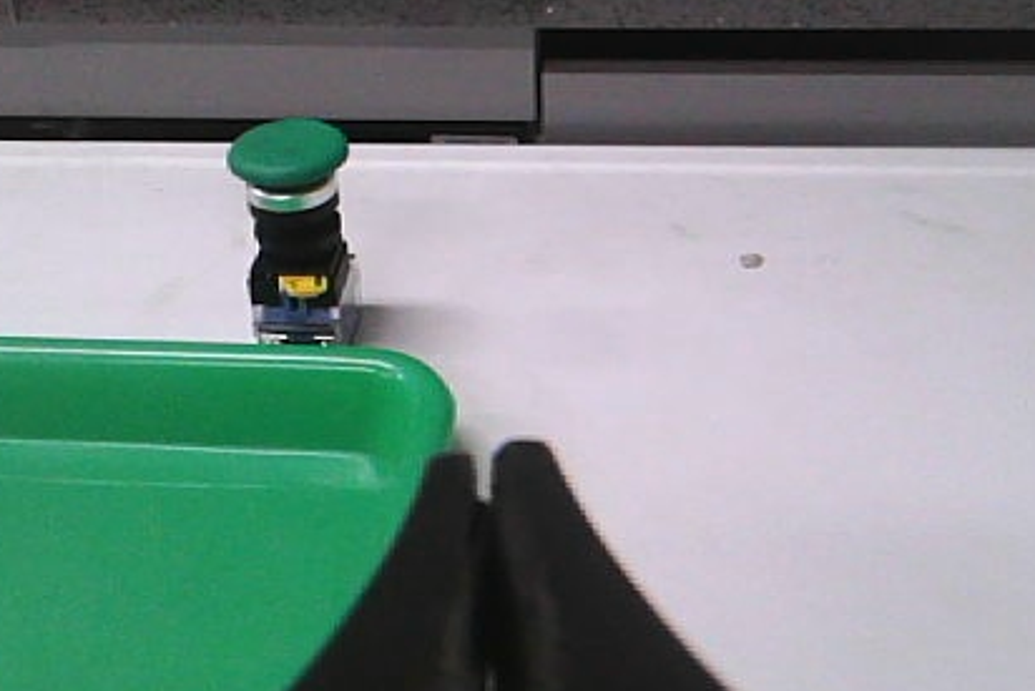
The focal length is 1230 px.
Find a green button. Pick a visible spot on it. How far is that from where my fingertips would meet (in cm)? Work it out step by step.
Where the fingertips would meet: at (508, 544), depth ≈ 11.7 cm
Green button: at (287, 157), depth ≈ 38.7 cm
Forward = object depth - fingertip depth = 38.7 - 11.7 = 27.0 cm
Right of the fingertips ≈ -6.2 cm
Down from the fingertips ≈ -4.7 cm
Distance = √(forward² + right² + down²) = √(27.0² + (-6.2)² + (-4.7)²) = 28.1 cm
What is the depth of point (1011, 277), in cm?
45.0
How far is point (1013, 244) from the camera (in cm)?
47.0
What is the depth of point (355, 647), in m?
0.080
